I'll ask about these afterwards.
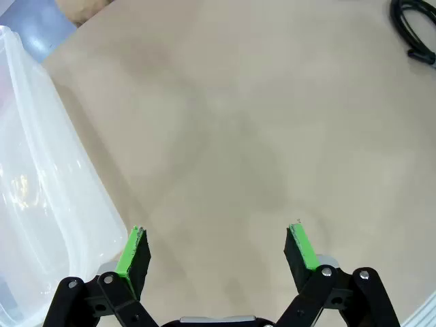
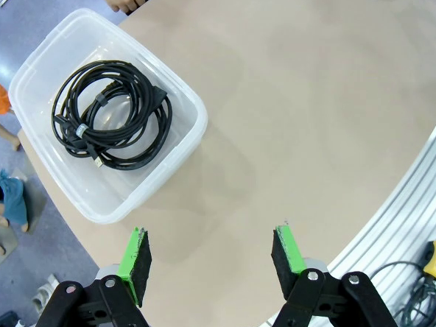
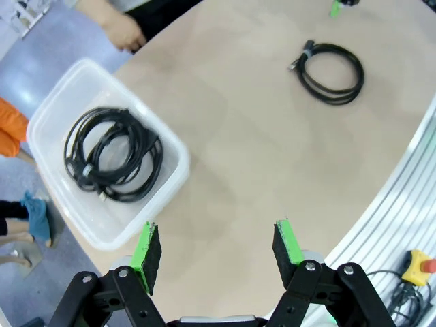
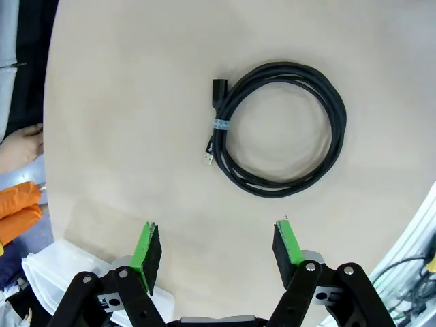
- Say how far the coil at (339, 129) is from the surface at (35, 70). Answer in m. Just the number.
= 0.548
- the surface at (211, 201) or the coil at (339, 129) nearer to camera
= coil at (339, 129)
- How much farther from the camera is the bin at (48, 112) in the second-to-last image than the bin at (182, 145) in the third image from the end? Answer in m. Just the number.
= 0.110
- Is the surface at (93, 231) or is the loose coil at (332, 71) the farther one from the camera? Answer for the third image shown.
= loose coil at (332, 71)
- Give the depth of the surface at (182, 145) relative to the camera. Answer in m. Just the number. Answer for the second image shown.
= 0.312
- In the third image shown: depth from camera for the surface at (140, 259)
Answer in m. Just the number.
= 0.106
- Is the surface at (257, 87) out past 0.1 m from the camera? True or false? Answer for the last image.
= True
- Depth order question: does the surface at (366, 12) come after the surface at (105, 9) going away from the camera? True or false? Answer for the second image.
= False
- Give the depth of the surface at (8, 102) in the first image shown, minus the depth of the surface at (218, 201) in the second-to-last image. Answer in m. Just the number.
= -0.167
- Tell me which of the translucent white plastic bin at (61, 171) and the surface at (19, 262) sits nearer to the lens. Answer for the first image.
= translucent white plastic bin at (61, 171)
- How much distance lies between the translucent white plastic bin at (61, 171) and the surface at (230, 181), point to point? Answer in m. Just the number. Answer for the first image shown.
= 0.156
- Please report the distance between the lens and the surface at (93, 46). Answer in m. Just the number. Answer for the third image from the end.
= 0.439
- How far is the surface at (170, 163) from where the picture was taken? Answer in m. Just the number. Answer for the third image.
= 0.458
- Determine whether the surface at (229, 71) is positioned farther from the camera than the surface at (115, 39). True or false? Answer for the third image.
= False
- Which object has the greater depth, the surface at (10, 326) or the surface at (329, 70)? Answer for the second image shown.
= surface at (10, 326)
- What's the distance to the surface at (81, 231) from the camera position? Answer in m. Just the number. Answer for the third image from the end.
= 0.420
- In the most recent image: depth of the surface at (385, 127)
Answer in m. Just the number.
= 0.238
